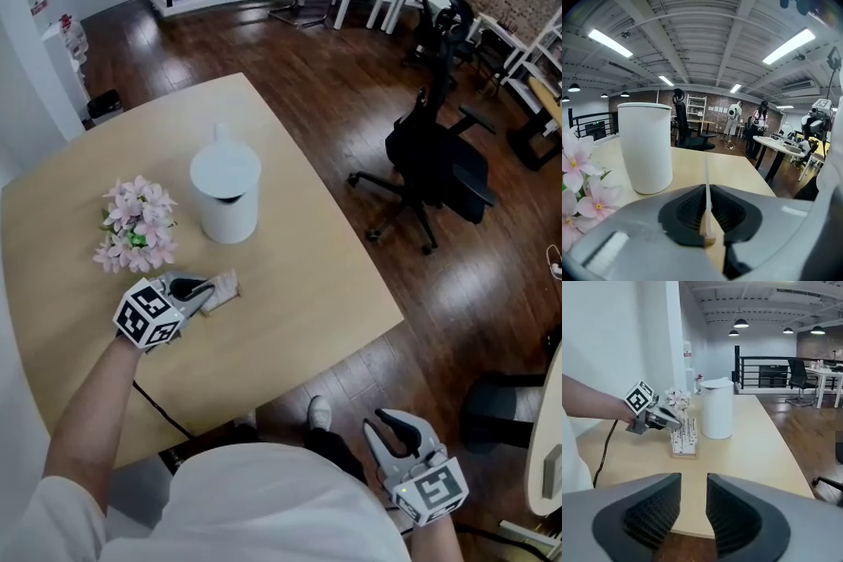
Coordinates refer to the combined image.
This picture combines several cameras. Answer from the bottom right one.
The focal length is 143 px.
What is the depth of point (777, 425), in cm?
205.9
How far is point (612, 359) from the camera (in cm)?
96.0
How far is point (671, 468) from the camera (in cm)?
44.8
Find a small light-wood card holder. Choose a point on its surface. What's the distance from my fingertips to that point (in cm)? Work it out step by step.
Where the fingertips would meet: pixel (684, 472), depth ~ 10.7 cm
Small light-wood card holder: pixel (684, 452), depth ~ 48.8 cm
Ahead = object depth - fingertip depth = 48.8 - 10.7 = 38.1 cm
Right of the fingertips ~ -2.6 cm
Down from the fingertips ~ 11.4 cm
Total distance = sqrt(ahead**2 + right**2 + down**2) = sqrt(38.1**2 + (-2.6)**2 + 11.4**2) = 39.9 cm
